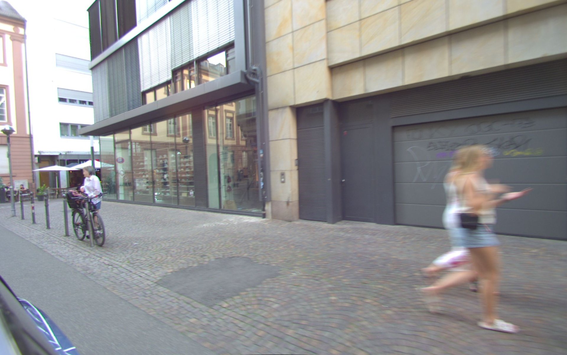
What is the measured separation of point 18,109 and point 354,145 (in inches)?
1080

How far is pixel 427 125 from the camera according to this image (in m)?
6.51

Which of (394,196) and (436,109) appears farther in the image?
(394,196)

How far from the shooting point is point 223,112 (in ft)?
34.2

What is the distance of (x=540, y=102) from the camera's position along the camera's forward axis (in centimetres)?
523

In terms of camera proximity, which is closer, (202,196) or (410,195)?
(410,195)

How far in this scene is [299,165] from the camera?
8.22m

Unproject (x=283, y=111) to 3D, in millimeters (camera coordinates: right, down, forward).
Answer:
(108, -1753, 8147)

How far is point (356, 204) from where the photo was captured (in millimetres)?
7551

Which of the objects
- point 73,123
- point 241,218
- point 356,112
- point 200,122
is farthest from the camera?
point 73,123

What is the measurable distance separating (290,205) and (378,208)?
231cm

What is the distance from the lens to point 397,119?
683 cm

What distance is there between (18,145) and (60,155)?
109 inches

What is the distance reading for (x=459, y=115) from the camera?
6.01 meters

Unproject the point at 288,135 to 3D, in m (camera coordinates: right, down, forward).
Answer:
(0.25, -1.07, 8.05)

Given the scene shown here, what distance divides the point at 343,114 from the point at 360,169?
1.49 m

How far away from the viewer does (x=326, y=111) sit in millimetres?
7526

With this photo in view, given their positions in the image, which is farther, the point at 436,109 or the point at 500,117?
the point at 436,109

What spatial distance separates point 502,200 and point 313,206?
545 cm

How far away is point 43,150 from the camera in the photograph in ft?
79.2

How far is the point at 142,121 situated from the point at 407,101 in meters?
11.4

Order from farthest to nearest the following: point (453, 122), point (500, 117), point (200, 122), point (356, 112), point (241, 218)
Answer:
point (200, 122) > point (241, 218) > point (356, 112) > point (453, 122) > point (500, 117)

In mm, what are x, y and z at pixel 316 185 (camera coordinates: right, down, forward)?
(1003, 239, 7908)
